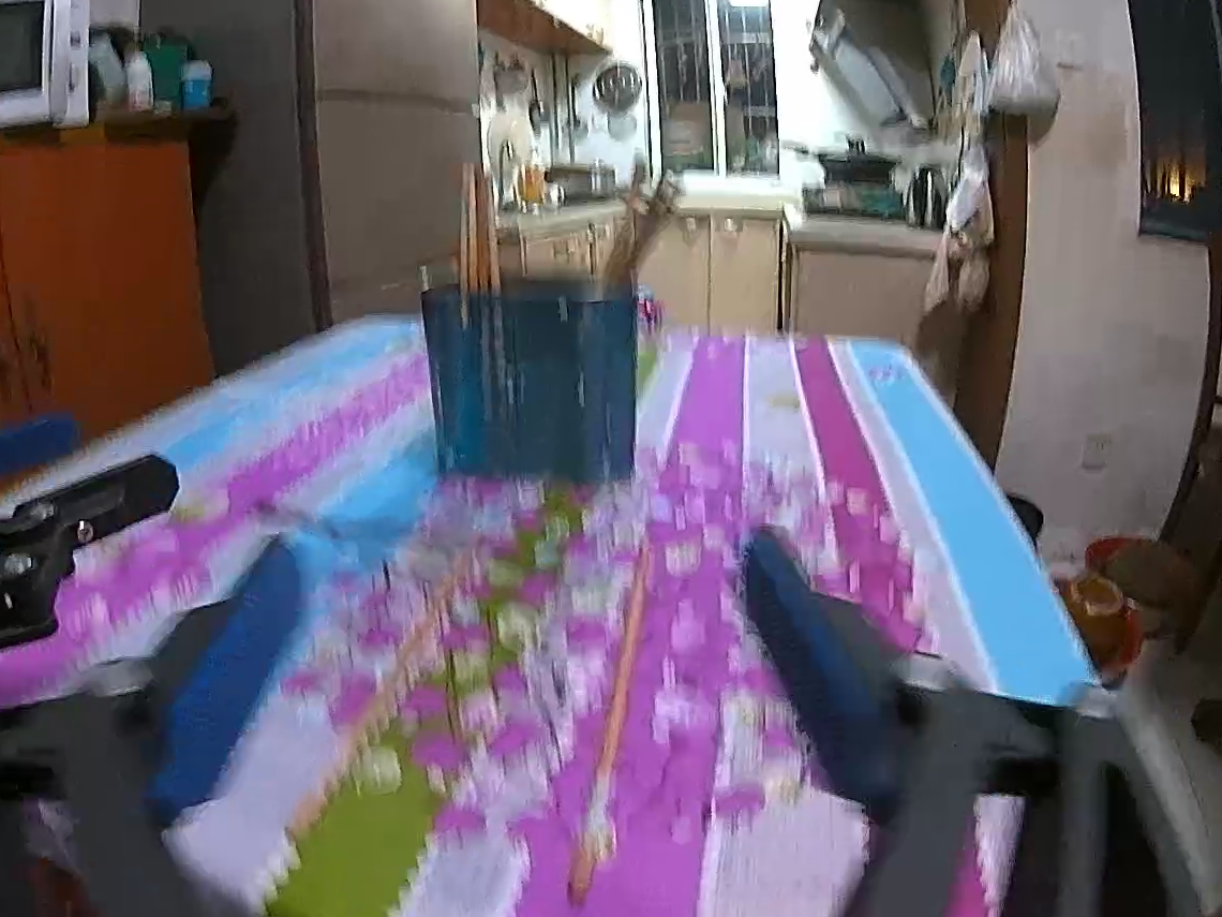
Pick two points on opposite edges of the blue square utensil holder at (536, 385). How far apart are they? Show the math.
True size ~ 14.0 cm
Opposite edges: (431, 378), (636, 382)
Apparent size = sqrt((636 - 431)**2 + (382 - 378)**2) = 205 px
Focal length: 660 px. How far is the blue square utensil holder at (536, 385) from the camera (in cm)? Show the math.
Distance from the camera = focal length * true size / apparent size = 660 * 14.0 / 205 = 45.1 cm
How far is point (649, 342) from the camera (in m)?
0.79
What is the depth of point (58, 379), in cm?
85.4
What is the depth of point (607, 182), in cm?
321.4
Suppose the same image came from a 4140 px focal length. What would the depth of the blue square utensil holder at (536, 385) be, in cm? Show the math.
Distance from the camera = focal length * true size / apparent size = 4140 * 14.0 / 205 = 282.7 cm
